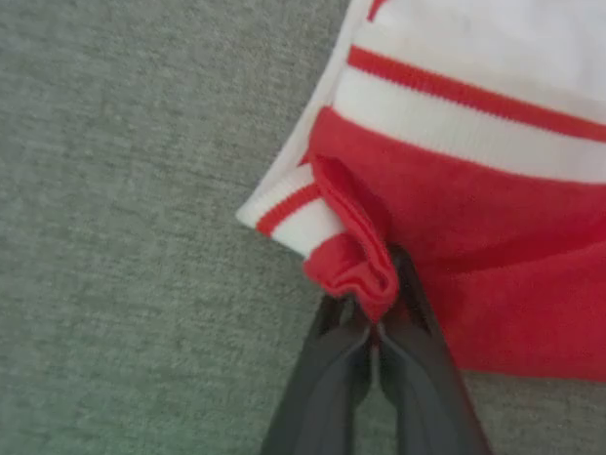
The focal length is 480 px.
Q1. Would you say the surface at column 553, row 241 sits under 0.2 m away from the camera? True or false?
A1. true

Q2. What's the z-distance of the surface at column 181, row 227 from the camera? Measure in meters.
A2. Approximately 0.100 m.

Q3. The surface at column 323, row 409 and the surface at column 180, row 315: which one is nearer to the camera?
A3. I'd say the surface at column 323, row 409.

Q4. Length of the straight line joining the surface at column 180, row 315 and the surface at column 553, row 241? Measure in meters.
A4. Looks like 0.078 m.

Q5. I'd like the distance from the camera to the surface at column 454, row 314. Measure in meters.
A5. Roughly 0.095 m from the viewpoint.

Q6. Looking at this photo, what's the depth of the surface at column 205, row 321? Measure in meters.
A6. Somewhere near 0.096 m.

Q7. Find the depth of the surface at column 272, row 262. Measure in meters.
A7. 0.099 m from the camera.

